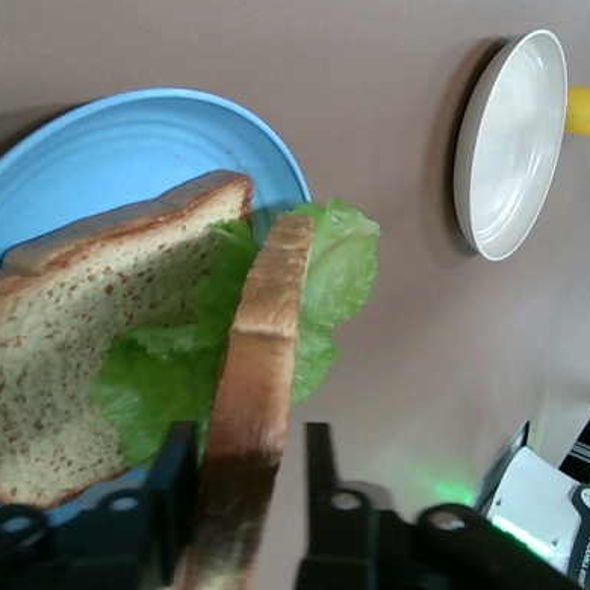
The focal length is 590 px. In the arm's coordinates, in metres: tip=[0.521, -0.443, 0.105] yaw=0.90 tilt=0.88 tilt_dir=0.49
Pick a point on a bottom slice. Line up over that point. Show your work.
Bottom slice: at (58, 348)
Going straight down, the gripper lands at: (77, 336)
Offset right in the image ≈ -0.007 m
Offset up in the image ≈ -0.002 m
Image right, in the arm's axes = (cos(yaw), sin(yaw)) = (cos(0.90), sin(0.90)) = (0.622, 0.783)
Image up, in the arm's axes = (-sin(yaw), cos(yaw)) = (-0.783, 0.622)
Move = offset right × image right + offset up × image up = -0.007 × (0.622, 0.783) + (-0.002) × (-0.783, 0.622) = (-0.003, -0.007) m
Goal = tip + move = (0.521, -0.443) + (-0.003, -0.007) = (0.518, -0.450) m
Length of the move = √((-0.003)² + (-0.007)²) = 0.008 m
Already lined up (within 0.02 m)? 0.008 < 0.02, so yes
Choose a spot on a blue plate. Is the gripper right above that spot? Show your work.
Blue plate: at (103, 136)
Going straight down, the gripper lands at: (77, 336)
Offset right in the image ≈ 0.033 m
Offset up in the image ≈ 0.068 m
Image right, in the arm's axes = (cos(yaw), sin(yaw)) = (cos(0.90), sin(0.90)) = (0.622, 0.783)
Image up, in the arm's axes = (-sin(yaw), cos(yaw)) = (-0.783, 0.622)
Move = offset right × image right + offset up × image up = 0.033 × (0.622, 0.783) + 0.068 × (-0.783, 0.622) = (-0.033, 0.068) m
Goal = tip + move = (0.521, -0.443) + (-0.033, 0.068) = (0.488, -0.375) m
Length of the move = √((-0.033)² + 0.068²) = 0.076 m
Lined up (within 0.02 m)? 0.076 ≥ 0.02, so no
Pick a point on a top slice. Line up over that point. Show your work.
Top slice: at (260, 335)
Going straight down, the gripper lands at: (77, 336)
Offset right in the image ≈ 0.012 m
Offset up in the image ≈ 0.032 m
Image right, in the arm's axes = (cos(yaw), sin(yaw)) = (cos(0.90), sin(0.90)) = (0.622, 0.783)
Image up, in the arm's axes = (-sin(yaw), cos(yaw)) = (-0.783, 0.622)
Move = offset right × image right + offset up × image up = 0.012 × (0.622, 0.783) + 0.032 × (-0.783, 0.622) = (-0.018, 0.029) m
Goal = tip + move = (0.521, -0.443) + (-0.018, 0.029) = (0.503, -0.414) m
Length of the move = √((-0.018)² + 0.029²) = 0.034 m
Already lined up (within 0.02 m)? 0.034 ≥ 0.02, so no
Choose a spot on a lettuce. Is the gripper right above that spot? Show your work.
Lettuce: at (329, 257)
Going straight down, the gripper lands at: (77, 336)
Offset right in the image ≈ 0.107 m
Offset up in the image ≈ 0.006 m
Image right, in the arm's axes = (cos(yaw), sin(yaw)) = (cos(0.90), sin(0.90)) = (0.622, 0.783)
Image up, in the arm's axes = (-sin(yaw), cos(yaw)) = (-0.783, 0.622)
Move = offset right × image right + offset up × image up = 0.107 × (0.622, 0.783) + 0.006 × (-0.783, 0.622) = (0.062, 0.088) m
Goal = tip + move = (0.521, -0.443) + (0.062, 0.088) = (0.583, -0.355) m
Length of the move = √(0.062² + 0.088²) = 0.108 m
Lined up (within 0.02 m)? 0.108 ≥ 0.02, so no
